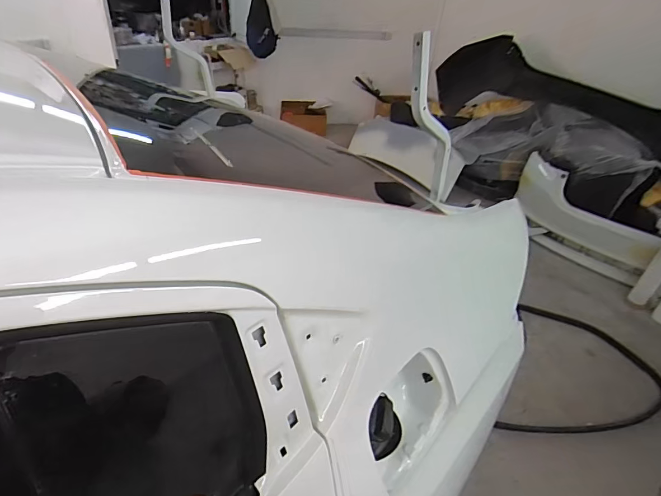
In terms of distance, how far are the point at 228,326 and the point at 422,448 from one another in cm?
44.9

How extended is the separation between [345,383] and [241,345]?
18.1cm

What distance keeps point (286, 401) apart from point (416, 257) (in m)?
0.578

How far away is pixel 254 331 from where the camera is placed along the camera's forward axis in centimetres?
40.4

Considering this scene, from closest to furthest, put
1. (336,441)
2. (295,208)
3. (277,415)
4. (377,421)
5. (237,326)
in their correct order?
1. (237,326)
2. (277,415)
3. (336,441)
4. (377,421)
5. (295,208)

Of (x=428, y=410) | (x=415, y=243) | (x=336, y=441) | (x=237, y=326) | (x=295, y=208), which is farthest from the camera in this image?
(x=295, y=208)

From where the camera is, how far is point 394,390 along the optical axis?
72.3cm

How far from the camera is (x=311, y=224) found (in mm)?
1053

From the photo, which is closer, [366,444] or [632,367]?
[366,444]

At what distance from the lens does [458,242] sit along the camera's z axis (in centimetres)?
89.3

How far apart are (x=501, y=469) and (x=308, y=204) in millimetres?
1381

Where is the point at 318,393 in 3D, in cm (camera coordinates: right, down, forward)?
(-1.5, 17.8, 49.0)

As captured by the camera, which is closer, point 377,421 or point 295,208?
point 377,421

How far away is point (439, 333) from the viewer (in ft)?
2.925

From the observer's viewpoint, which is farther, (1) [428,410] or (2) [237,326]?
(1) [428,410]

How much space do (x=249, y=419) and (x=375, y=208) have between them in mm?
669

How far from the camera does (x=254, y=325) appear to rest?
0.398 metres

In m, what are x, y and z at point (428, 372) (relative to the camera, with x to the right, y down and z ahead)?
(0.159, 0.203, 0.678)

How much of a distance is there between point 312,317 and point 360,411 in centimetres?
15.1

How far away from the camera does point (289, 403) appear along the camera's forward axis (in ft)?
1.477

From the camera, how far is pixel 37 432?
0.286m

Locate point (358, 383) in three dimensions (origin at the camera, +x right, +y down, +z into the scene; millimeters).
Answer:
(35, 176, 526)

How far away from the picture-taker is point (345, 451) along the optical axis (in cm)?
50.2
